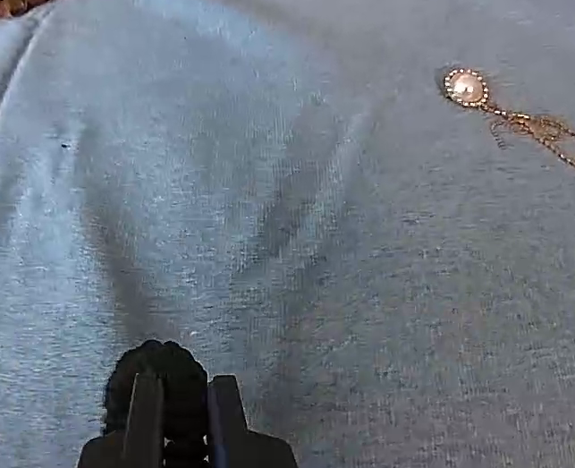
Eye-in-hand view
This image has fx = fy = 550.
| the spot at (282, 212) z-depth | 199 millimeters. |
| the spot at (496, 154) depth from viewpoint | 203 millimeters. |
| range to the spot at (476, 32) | 253 millimeters. |
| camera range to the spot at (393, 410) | 149 millimeters. |
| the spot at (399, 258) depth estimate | 181 millimeters. |
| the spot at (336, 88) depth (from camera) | 238 millimeters. |
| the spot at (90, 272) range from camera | 194 millimeters. |
